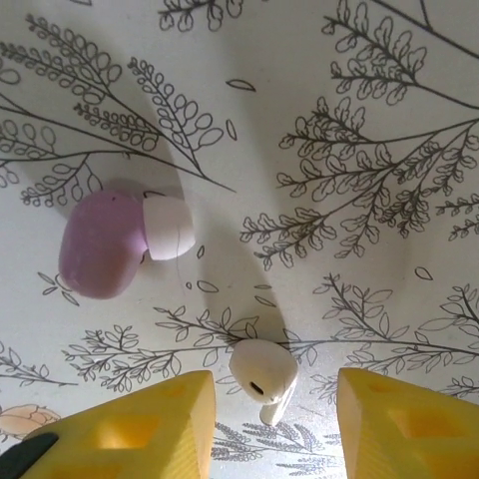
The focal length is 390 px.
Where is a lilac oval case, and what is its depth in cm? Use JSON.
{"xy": [104, 244], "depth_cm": 6.8}
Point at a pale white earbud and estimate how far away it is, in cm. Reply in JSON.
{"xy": [263, 366], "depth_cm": 9.5}
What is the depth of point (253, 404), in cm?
11.4
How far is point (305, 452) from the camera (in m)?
0.128
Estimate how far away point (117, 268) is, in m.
0.071
